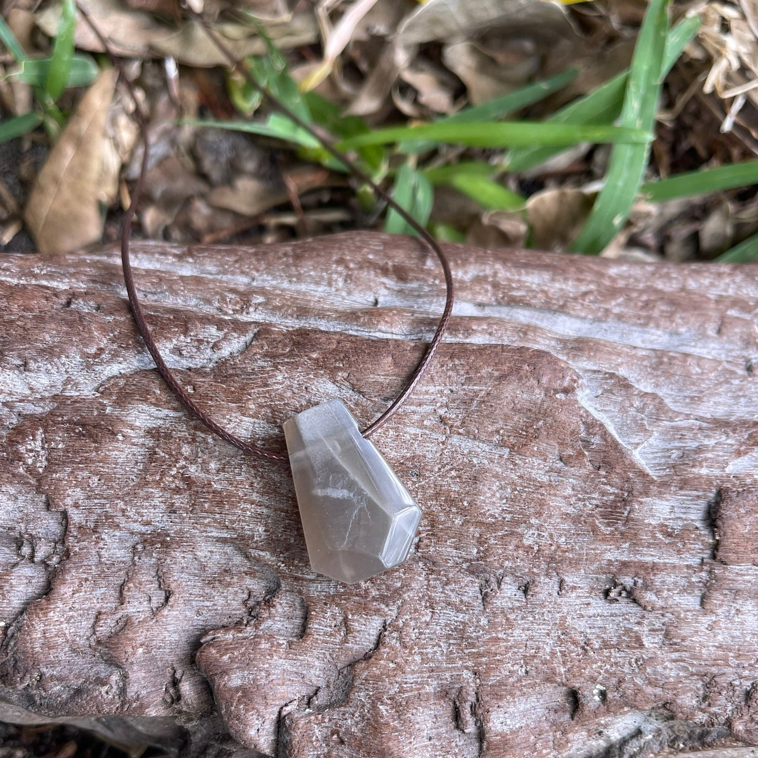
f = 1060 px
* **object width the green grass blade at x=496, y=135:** 6 mm
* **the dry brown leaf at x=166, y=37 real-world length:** 71 mm
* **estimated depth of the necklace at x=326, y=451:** 206 mm
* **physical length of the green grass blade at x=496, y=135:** 77 mm
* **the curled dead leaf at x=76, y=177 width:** 19 mm
